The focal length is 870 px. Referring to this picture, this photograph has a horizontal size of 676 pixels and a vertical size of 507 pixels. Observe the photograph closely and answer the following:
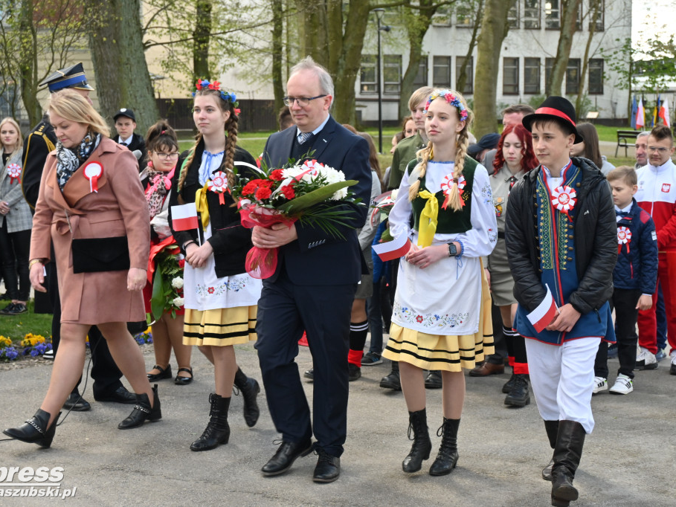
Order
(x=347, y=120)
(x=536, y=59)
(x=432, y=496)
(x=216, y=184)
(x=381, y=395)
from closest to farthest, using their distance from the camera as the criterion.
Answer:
(x=432, y=496), (x=216, y=184), (x=381, y=395), (x=347, y=120), (x=536, y=59)

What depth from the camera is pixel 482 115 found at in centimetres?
1763

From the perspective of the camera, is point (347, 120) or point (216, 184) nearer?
point (216, 184)

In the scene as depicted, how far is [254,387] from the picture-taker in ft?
20.0

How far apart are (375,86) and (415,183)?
49.9 metres

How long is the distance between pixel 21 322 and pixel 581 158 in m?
6.69

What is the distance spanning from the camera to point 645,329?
7.91 metres

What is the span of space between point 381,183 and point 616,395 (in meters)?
2.89

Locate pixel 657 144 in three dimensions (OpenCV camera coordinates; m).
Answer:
(2.98, -1.02, 8.17)

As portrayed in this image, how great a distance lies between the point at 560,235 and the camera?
4780 millimetres

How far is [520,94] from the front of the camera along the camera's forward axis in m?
56.6

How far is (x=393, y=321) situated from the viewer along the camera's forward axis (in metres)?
5.39

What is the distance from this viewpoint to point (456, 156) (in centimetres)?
533

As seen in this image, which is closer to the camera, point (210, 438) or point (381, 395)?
point (210, 438)

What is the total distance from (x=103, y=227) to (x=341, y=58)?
1571 centimetres

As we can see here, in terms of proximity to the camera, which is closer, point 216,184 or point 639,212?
point 216,184

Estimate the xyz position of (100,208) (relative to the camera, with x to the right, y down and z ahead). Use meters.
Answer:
(-1.55, -0.29, 5.69)

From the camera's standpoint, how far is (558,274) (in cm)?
478

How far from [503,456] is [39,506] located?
270 centimetres

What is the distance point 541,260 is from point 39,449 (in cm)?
330

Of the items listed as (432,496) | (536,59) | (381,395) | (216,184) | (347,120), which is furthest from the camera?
(536,59)

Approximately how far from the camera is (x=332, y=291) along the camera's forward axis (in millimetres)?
4957

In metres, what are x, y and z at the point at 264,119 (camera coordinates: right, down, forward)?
(-4.20, -7.65, 49.75)
